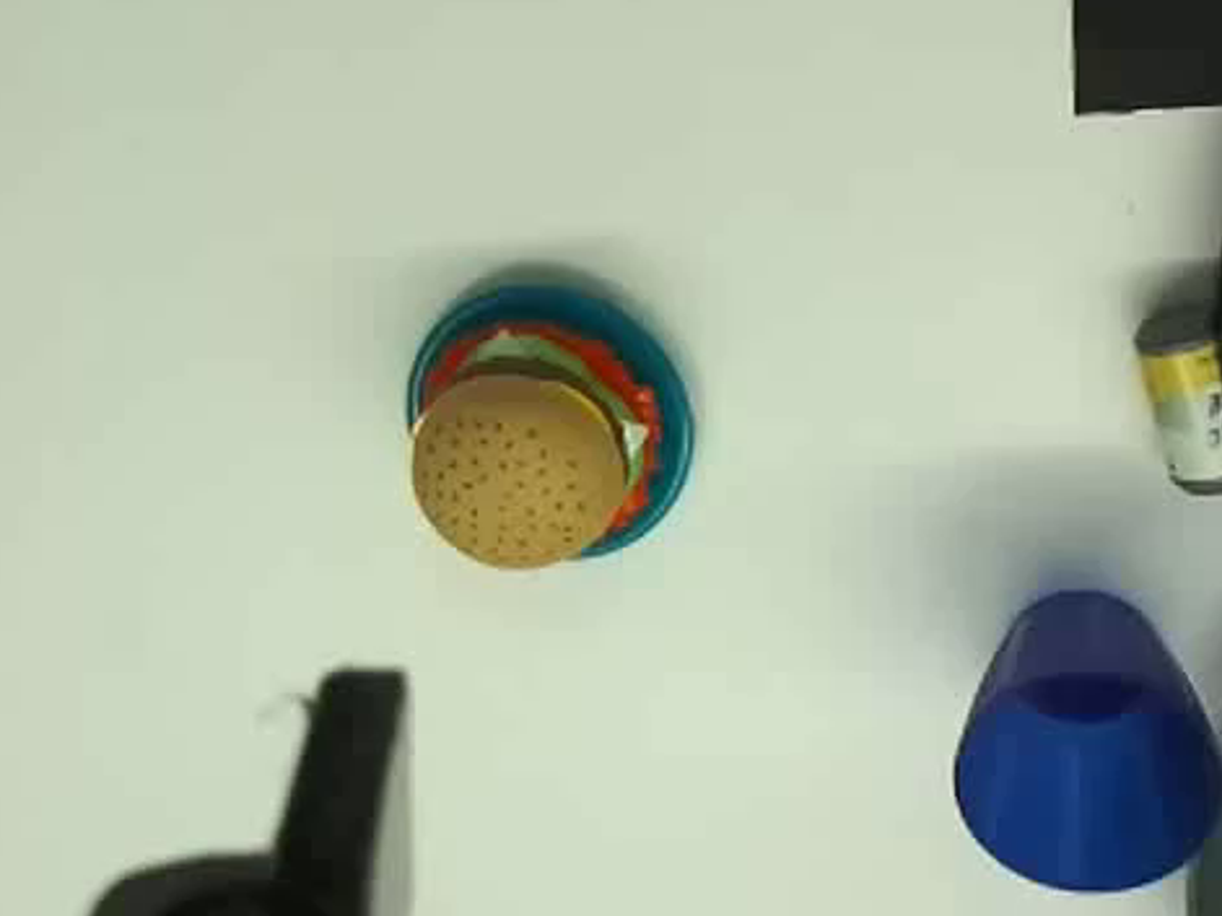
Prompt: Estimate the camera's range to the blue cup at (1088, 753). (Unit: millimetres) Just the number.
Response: 566

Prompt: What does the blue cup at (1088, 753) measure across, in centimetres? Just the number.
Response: 7.9

